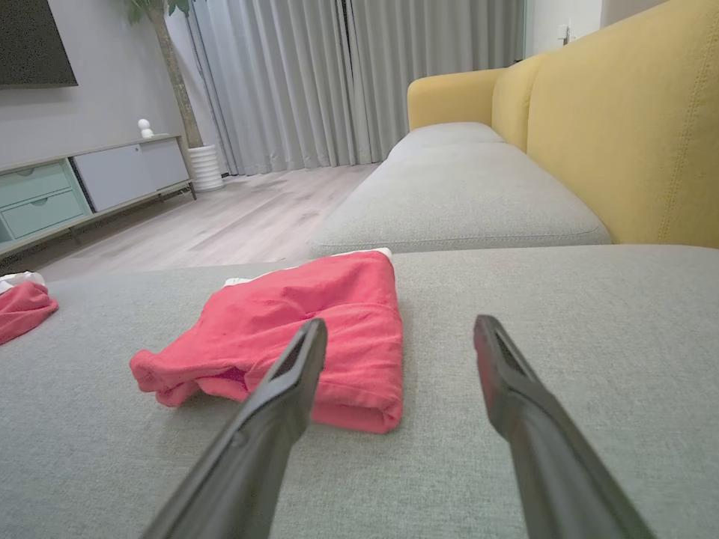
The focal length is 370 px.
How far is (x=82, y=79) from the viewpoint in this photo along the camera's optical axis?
2644mm

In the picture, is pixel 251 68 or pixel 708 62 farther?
pixel 251 68

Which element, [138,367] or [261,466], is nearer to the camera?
[261,466]

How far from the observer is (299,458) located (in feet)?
0.683

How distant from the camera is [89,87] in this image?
2.688 meters

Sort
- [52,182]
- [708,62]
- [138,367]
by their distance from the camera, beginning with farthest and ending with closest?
[52,182] → [708,62] → [138,367]

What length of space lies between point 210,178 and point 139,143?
0.776 m

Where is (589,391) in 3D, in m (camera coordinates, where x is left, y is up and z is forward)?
(-0.145, -0.077, 0.215)

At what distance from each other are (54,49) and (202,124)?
1507 millimetres

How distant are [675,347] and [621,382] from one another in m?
0.064

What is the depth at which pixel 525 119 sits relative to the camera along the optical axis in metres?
1.501

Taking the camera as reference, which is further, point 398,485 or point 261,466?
point 398,485

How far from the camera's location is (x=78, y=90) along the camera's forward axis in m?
2.607

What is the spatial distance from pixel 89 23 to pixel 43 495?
11.413ft

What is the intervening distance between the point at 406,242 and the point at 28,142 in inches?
105.30

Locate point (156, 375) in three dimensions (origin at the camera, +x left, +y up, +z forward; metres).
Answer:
(0.124, -0.065, 0.232)

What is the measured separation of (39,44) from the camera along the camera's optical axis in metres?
2.279

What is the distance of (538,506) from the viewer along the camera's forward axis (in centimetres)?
5.8

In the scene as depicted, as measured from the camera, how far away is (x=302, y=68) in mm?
3596

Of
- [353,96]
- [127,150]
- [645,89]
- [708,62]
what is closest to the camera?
[708,62]

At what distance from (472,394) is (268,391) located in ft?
0.594

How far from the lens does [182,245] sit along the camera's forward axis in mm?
2020

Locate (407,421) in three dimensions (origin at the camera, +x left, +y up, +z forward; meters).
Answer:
(-0.029, -0.093, 0.217)
